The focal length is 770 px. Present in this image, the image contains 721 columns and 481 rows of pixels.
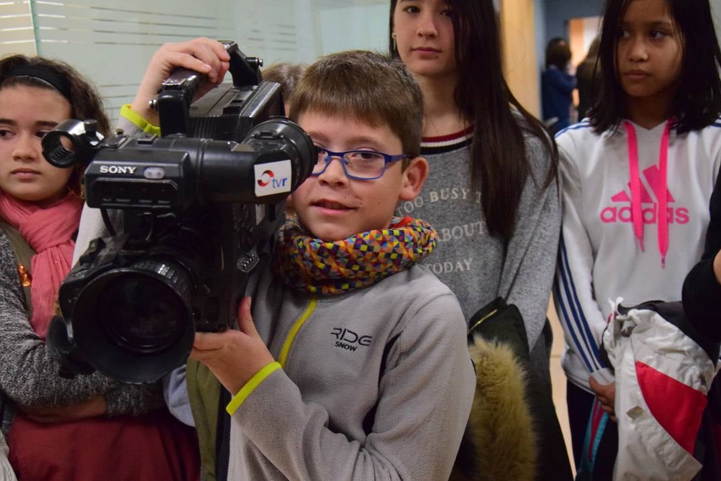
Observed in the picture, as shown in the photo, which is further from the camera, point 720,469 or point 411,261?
point 720,469

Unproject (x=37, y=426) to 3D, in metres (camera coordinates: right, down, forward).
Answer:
(-0.55, 0.32, 1.32)

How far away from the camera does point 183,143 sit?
754mm

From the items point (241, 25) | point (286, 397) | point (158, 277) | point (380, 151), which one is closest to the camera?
point (158, 277)

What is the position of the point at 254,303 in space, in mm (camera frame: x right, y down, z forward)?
(-142, 83, 1025)

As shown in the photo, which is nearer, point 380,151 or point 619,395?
point 380,151

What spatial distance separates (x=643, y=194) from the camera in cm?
155

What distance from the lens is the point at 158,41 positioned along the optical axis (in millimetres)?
2324

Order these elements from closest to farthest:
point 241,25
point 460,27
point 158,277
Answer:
point 158,277, point 460,27, point 241,25

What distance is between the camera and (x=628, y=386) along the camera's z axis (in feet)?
4.33

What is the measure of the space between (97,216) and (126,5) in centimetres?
131

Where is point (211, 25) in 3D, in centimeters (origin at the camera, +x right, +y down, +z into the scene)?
(-49, -70, 254)

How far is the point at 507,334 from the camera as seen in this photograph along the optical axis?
1.29m

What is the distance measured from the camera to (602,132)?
1630 millimetres

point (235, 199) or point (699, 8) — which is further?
point (699, 8)

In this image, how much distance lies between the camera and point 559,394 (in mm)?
3172

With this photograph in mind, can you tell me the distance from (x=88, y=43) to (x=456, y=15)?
1085mm

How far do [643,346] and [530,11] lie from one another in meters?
6.21

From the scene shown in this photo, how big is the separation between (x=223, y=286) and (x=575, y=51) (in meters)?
9.29

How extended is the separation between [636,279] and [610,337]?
18 cm

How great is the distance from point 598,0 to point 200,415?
8.86m

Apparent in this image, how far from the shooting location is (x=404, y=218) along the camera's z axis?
1.10m

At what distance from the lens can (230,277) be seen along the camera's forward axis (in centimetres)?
83
